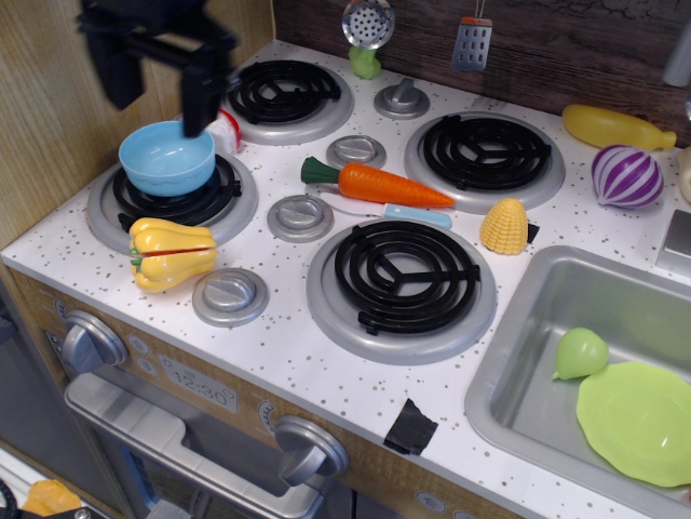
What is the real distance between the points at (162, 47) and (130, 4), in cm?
2.8
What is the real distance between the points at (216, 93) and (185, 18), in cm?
4.7
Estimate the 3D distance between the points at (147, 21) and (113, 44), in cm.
4.1
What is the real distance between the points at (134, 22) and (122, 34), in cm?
2.5
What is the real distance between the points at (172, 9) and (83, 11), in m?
0.064
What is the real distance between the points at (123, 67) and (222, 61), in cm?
7.9
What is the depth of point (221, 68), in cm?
36.0
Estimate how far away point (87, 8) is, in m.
0.374
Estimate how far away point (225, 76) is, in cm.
36.0
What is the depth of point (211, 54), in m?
0.357
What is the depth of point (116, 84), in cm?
39.7
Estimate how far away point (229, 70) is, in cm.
36.2
